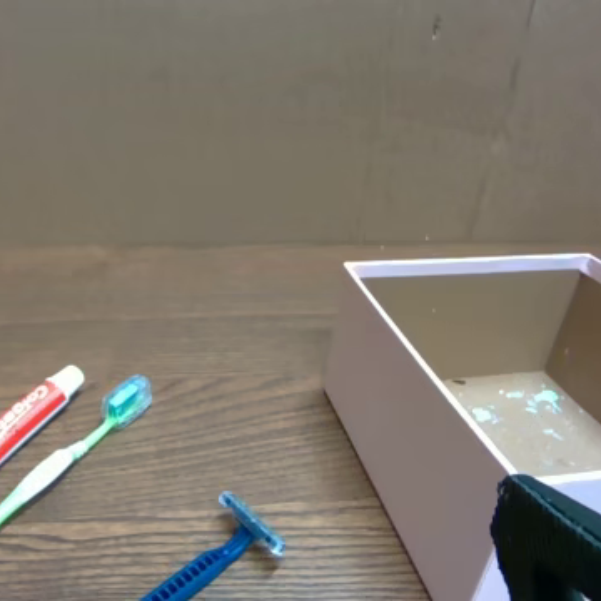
forward gap from the gripper tips along the tool axis to the green toothbrush	21.6 cm
L/R of the green toothbrush w.r.t. gripper	left
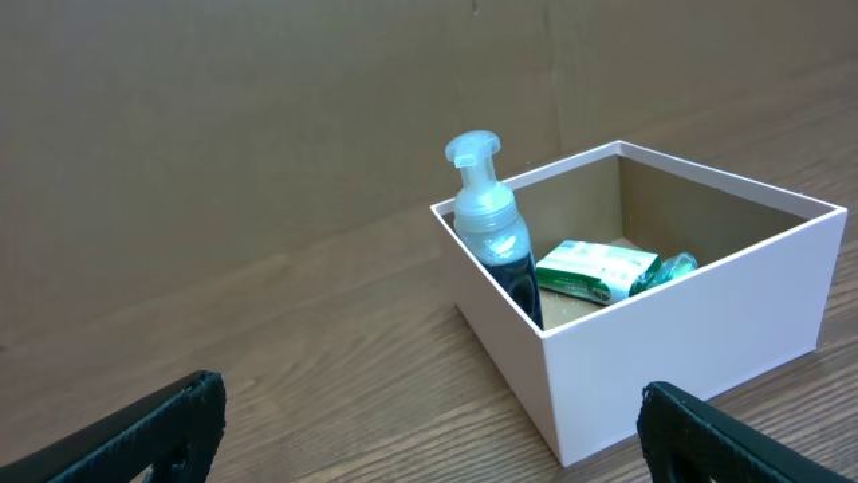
forward gap from the gripper tips along the tool axis to the small bottle at (489,223)	18.7 cm
L/R of the small bottle at (489,223) w.r.t. gripper	right
